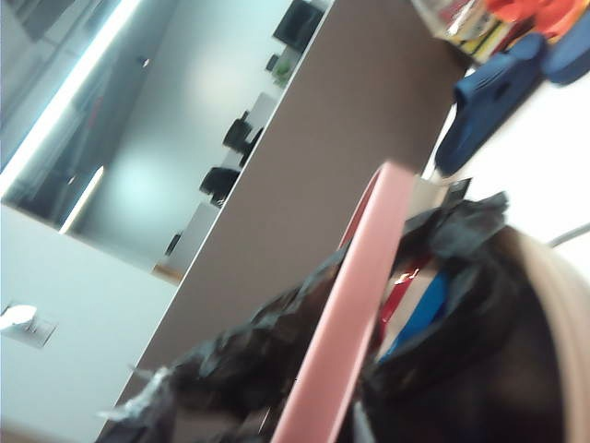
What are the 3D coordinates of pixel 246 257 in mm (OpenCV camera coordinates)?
(-97, 61, 723)

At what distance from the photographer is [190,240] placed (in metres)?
4.148

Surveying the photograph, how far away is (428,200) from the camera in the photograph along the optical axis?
803 millimetres

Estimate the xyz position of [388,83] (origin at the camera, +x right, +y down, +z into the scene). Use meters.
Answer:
(0.172, -0.279, 0.843)

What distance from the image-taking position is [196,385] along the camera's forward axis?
0.252 meters

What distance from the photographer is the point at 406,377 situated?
0.140 m

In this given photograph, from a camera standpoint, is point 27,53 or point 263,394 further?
point 27,53

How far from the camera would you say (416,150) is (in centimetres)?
85.3

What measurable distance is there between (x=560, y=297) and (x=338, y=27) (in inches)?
30.71

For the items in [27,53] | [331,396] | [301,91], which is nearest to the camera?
[331,396]

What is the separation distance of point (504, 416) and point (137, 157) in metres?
5.862

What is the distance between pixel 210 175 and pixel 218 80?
2.948 meters

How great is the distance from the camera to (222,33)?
17.904 feet

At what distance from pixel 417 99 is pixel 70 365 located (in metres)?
1.775

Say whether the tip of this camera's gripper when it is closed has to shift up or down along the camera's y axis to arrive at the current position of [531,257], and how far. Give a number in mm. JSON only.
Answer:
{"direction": "up", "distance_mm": 25}

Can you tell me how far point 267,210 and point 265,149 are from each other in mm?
109

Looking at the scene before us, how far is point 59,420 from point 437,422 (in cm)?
193.0

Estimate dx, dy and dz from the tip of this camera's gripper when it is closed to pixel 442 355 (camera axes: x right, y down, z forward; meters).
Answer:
(0.056, 0.006, 0.045)

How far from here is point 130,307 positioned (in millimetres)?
2138

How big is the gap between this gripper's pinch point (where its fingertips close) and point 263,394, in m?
0.148

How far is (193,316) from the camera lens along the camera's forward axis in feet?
2.253

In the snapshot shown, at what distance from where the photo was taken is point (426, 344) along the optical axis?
0.460 feet

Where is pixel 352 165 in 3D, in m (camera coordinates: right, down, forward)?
(0.095, -0.109, 0.803)

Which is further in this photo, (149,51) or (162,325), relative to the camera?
(149,51)

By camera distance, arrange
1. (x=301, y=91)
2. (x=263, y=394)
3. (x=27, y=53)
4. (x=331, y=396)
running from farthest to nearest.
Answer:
(x=27, y=53)
(x=301, y=91)
(x=263, y=394)
(x=331, y=396)

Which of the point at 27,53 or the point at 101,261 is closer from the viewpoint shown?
the point at 101,261

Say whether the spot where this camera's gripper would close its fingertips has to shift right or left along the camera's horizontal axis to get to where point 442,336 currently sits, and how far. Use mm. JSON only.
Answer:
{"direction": "right", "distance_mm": 56}
